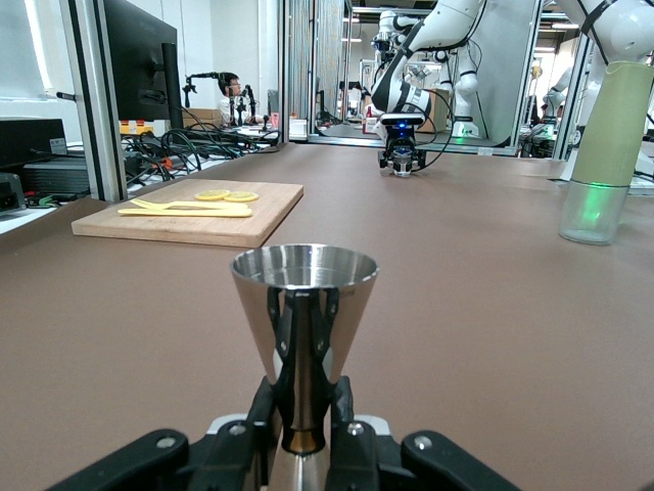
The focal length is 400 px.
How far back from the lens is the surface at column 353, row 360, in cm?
27.4 centimetres
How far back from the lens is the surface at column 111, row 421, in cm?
21.1 centimetres
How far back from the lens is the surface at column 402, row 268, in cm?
44.1 centimetres
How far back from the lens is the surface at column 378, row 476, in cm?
9.4 centimetres
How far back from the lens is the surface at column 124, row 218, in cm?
51.5 centimetres
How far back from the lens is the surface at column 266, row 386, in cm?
14.9 centimetres
